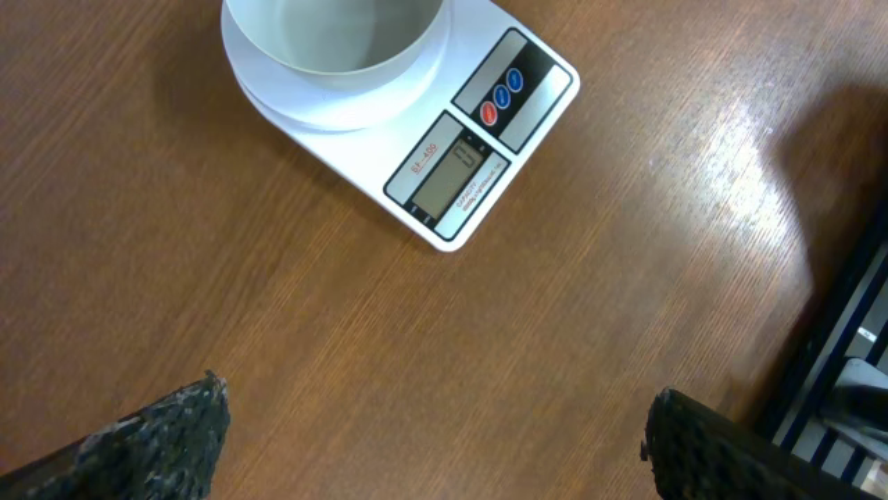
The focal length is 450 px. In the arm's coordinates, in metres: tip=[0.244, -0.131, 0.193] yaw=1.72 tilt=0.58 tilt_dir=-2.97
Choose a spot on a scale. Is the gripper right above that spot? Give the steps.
Scale: pixel (458, 153)
Spot straight below the gripper: (446, 340)
Gap right in the picture ≈ 0.008 m
Gap up in the picture ≈ 0.120 m
Picture right, in the arm's axes = (cos(yaw), sin(yaw)) = (cos(1.72), sin(1.72)) = (-0.149, 0.989)
Picture up, in the arm's axes = (-sin(yaw), cos(yaw)) = (-0.989, -0.149)
Move = gap right × picture right + gap up × picture up = 0.008 × (-0.149, 0.989) + 0.120 × (-0.989, -0.149) = (-0.120, -0.010) m
Goal = tip + move = (0.244, -0.131) + (-0.120, -0.010) = (0.124, -0.141) m
Distance to move = √((-0.120)² + (-0.010)²) = 0.120 m
Lined up (within 0.02 m)? 0.120 ≥ 0.02, so no
